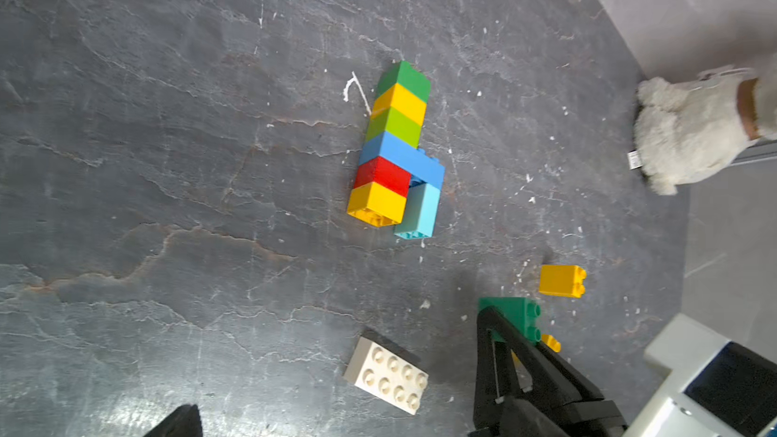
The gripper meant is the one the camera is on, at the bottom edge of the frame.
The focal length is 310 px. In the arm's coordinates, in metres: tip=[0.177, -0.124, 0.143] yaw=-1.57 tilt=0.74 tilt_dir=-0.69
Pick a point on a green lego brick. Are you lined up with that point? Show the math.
Green lego brick: pixel (401, 75)
Where the gripper would land if lowered straight down: (252, 342)
Offset right in the picture ≈ 0.099 m
Offset up in the picture ≈ 0.184 m
Picture right, in the arm's axes = (cos(yaw), sin(yaw)) = (cos(-1.57), sin(-1.57)) = (0.001, -1.000)
Picture up, in the arm's axes = (-sin(yaw), cos(yaw)) = (1.000, 0.001)
Move = offset right × picture right + offset up × picture up = 0.099 × (0.001, -1.000) + 0.184 × (1.000, 0.001) = (0.184, -0.099) m
Target = tip + move = (0.177, -0.124) + (0.184, -0.099) = (0.361, -0.223) m
Distance to move = √(0.184² + (-0.099)²) = 0.209 m
Lined up (within 0.02 m)? 0.209 ≥ 0.02, so no
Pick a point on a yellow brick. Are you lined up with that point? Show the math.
Yellow brick: pixel (376, 206)
Where the gripper would land if lowered straight down: (252, 342)
Offset right in the picture ≈ 0.077 m
Offset up in the picture ≈ 0.088 m
Picture right, in the arm's axes = (cos(yaw), sin(yaw)) = (cos(-1.57), sin(-1.57)) = (0.001, -1.000)
Picture up, in the arm's axes = (-sin(yaw), cos(yaw)) = (1.000, 0.001)
Move = offset right × picture right + offset up × picture up = 0.077 × (0.001, -1.000) + 0.088 × (1.000, 0.001) = (0.088, -0.077) m
Target = tip + move = (0.177, -0.124) + (0.088, -0.077) = (0.265, -0.201) m
Distance to move = √(0.088² + (-0.077)²) = 0.117 m
Lined up (within 0.02 m)? 0.117 ≥ 0.02, so no
